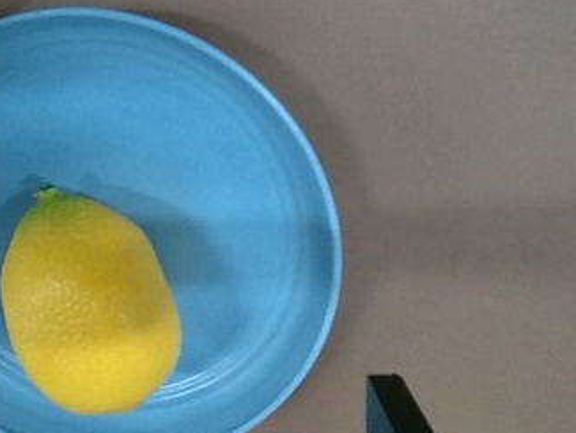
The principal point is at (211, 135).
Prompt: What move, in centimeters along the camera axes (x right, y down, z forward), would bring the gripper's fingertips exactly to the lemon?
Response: (-3.1, 0.2, 7.2)

